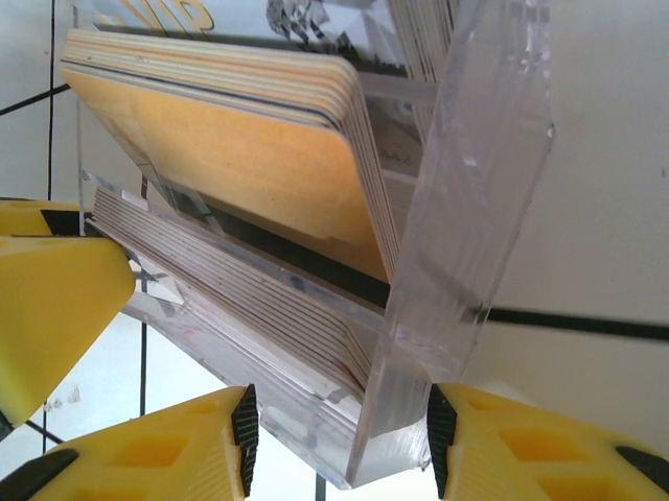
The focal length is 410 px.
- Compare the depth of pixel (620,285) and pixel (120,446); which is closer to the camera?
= pixel (120,446)
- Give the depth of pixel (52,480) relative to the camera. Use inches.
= 2.2
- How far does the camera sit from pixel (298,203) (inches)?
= 2.9
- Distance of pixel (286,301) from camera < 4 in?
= yep
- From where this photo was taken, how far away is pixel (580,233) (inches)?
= 3.6
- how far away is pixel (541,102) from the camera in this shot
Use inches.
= 3.6
